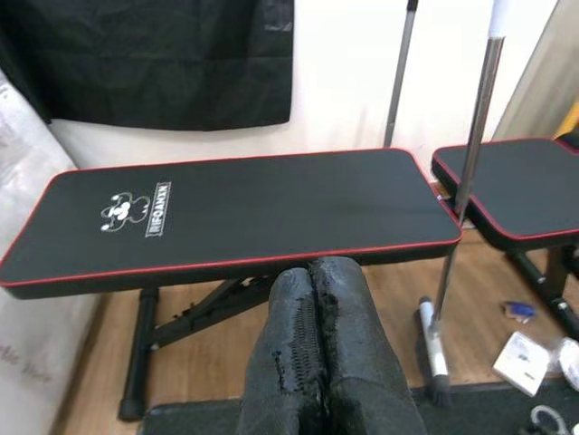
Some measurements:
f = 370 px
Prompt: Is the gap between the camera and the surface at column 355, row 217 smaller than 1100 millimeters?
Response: yes

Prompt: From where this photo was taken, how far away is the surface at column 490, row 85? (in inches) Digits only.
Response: 19.7

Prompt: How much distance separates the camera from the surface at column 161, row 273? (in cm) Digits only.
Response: 50.0

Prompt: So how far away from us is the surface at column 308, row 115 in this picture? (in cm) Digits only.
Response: 104.8

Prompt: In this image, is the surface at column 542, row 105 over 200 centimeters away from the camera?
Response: no

